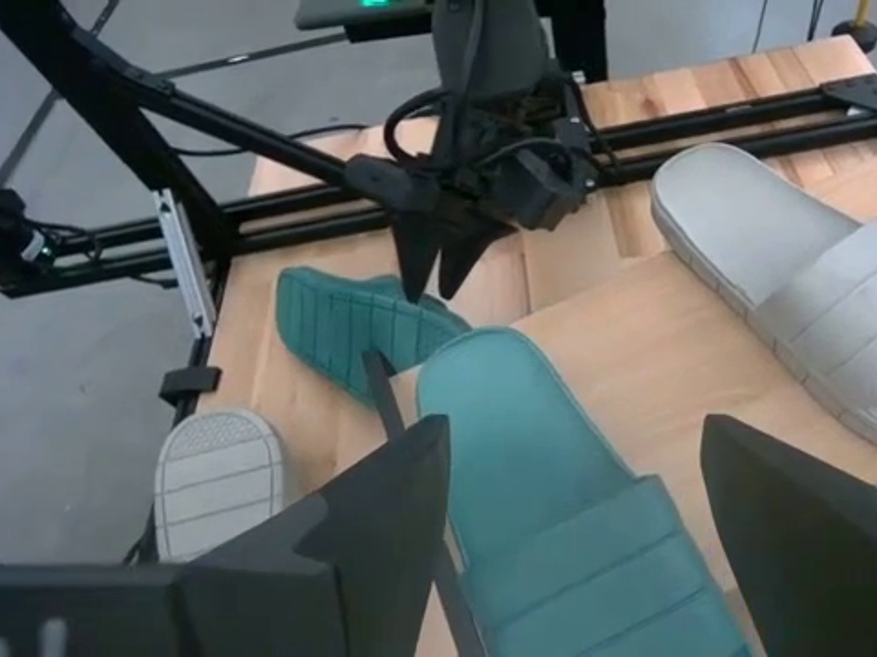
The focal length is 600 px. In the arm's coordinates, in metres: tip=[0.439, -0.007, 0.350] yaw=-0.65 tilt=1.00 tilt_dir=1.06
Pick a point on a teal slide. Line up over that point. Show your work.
Teal slide: pixel (589, 583)
Spot straight below the gripper: (633, 605)
Offset right in the image ≈ -0.017 m
Offset up in the image ≈ 0.008 m
Image right, in the arm's axes = (cos(yaw), sin(yaw)) = (cos(-0.65), sin(-0.65)) = (0.796, -0.605)
Image up, in the arm's axes = (-sin(yaw), cos(yaw)) = (0.605, 0.796)
Move = offset right × image right + offset up × image up = -0.017 × (0.796, -0.605) + 0.008 × (0.605, 0.796) = (-0.009, 0.017) m
New position = tip + move = (0.439, -0.007) + (-0.009, 0.017) = (0.430, 0.010) m
Distance to move = √((-0.009)² + 0.017²) = 0.019 m
Lined up before moving (within 0.02 m)? 0.019 < 0.02, so yes
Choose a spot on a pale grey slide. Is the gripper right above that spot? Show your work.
Pale grey slide: pixel (872, 303)
Spot straight below the gripper: (633, 605)
Offset right in the image ≈ 0.129 m
Offset up in the image ≈ 0.132 m
Image right, in the arm's axes = (cos(yaw), sin(yaw)) = (cos(-0.65), sin(-0.65)) = (0.796, -0.605)
Image up, in the arm's axes = (-sin(yaw), cos(yaw)) = (0.605, 0.796)
Move = offset right × image right + offset up × image up = 0.129 × (0.796, -0.605) + 0.132 × (0.605, 0.796) = (0.183, 0.027) m
New position = tip + move = (0.439, -0.007) + (0.183, 0.027) = (0.622, 0.020) m
Distance to move = √(0.183² + 0.027²) = 0.185 m
Lined up (within 0.02 m)? 0.185 ≥ 0.02, so no
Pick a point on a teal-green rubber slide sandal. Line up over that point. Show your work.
Teal-green rubber slide sandal: pixel (344, 316)
Spot straight below the gripper: (633, 605)
Offset right in the image ≈ -0.231 m
Offset up in the image ≈ 0.262 m
Image right, in the arm's axes = (cos(yaw), sin(yaw)) = (cos(-0.65), sin(-0.65)) = (0.796, -0.605)
Image up, in the arm's axes = (-sin(yaw), cos(yaw)) = (0.605, 0.796)
Move = offset right × image right + offset up × image up = -0.231 × (0.796, -0.605) + 0.262 × (0.605, 0.796) = (-0.025, 0.348) m
New position = tip + move = (0.439, -0.007) + (-0.025, 0.348) = (0.414, 0.341) m
Distance to move = √((-0.025)² + 0.348²) = 0.349 m
Lined up before moving (within 0.02 m)? 0.349 ≥ 0.02, so no
